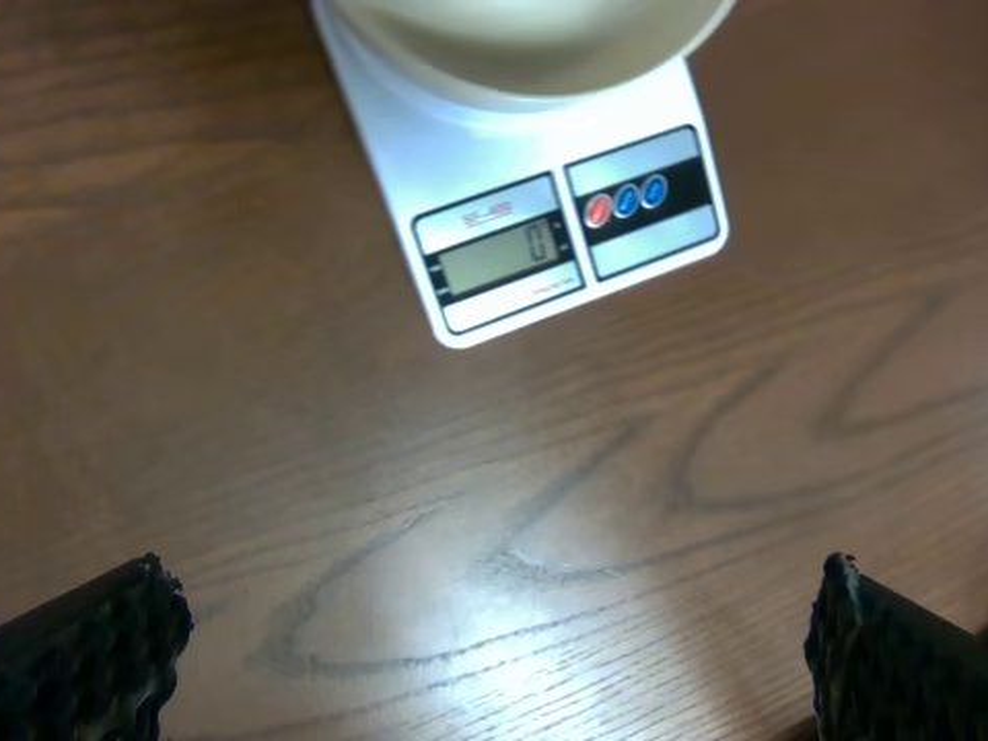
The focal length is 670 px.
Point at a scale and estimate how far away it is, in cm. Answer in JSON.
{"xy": [554, 202], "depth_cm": 30.1}
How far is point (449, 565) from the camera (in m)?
0.320
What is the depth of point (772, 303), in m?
0.346
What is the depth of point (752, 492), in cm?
35.1
